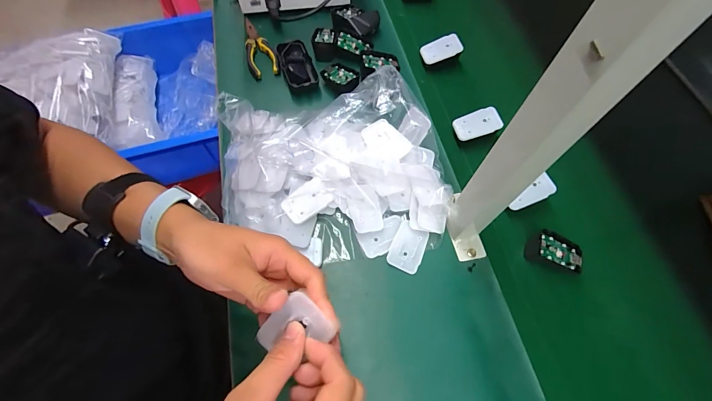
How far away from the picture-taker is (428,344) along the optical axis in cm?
40.5

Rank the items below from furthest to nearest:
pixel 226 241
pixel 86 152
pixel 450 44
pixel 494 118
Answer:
pixel 450 44 → pixel 494 118 → pixel 86 152 → pixel 226 241

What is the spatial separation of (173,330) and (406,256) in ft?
1.002

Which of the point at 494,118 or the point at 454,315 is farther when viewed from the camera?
the point at 494,118

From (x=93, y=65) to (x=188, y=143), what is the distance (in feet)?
0.885

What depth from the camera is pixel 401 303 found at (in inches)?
16.63

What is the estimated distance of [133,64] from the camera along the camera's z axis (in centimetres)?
81.8

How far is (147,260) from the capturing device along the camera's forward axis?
35.2cm

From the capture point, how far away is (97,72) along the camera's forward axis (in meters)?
0.699

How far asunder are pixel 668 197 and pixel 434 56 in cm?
47.0

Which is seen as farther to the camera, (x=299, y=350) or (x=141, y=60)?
(x=141, y=60)

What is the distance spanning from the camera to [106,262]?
310 millimetres

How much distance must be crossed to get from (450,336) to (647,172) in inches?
18.07

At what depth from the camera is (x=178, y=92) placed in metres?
0.882

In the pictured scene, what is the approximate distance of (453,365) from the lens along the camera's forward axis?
0.395 metres

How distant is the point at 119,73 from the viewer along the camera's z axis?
0.795 m

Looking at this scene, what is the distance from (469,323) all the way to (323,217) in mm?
235

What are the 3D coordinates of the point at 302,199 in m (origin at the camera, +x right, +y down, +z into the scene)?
(-0.074, -0.002, 0.459)

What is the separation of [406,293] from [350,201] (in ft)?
0.470

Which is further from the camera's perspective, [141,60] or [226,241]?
[141,60]

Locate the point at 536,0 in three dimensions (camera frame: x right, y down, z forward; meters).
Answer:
(0.715, -0.795, 1.309)

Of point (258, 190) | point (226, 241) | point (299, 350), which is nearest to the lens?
point (299, 350)

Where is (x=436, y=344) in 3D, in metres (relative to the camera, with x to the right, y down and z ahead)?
(0.099, 0.177, 0.405)
